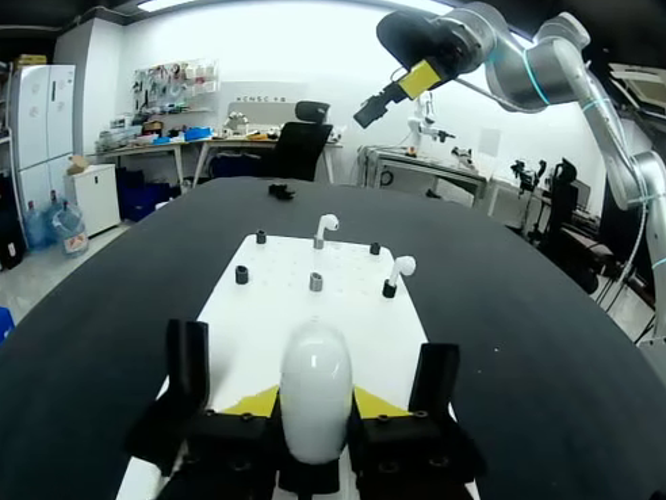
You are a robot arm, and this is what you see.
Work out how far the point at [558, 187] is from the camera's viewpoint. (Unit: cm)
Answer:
Roughly 139.1 centimetres
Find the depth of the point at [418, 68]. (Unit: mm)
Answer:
Roughly 215 millimetres
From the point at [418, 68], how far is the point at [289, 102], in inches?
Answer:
Roughly 114.9 inches
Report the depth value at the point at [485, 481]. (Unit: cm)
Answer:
Roughly 9.3 centimetres
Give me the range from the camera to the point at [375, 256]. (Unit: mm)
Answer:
Roughly 300 millimetres
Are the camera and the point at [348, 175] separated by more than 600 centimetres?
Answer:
No
